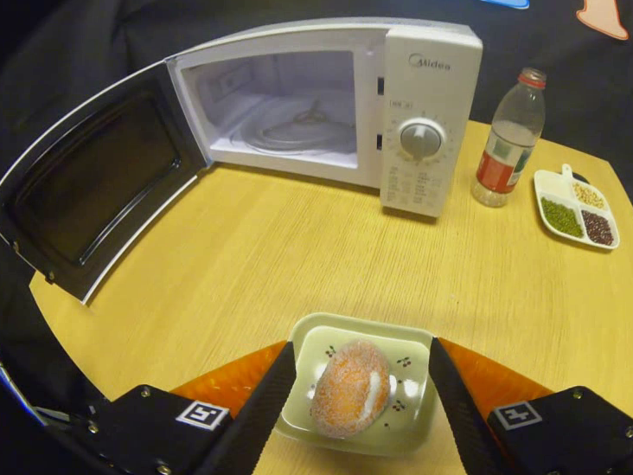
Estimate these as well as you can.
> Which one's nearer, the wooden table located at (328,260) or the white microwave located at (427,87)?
white microwave
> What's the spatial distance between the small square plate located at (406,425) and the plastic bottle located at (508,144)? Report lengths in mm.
362
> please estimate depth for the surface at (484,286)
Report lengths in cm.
27.0
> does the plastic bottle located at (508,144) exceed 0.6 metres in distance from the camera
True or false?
false
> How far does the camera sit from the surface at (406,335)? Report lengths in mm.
250
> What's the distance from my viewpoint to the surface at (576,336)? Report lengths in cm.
19.6
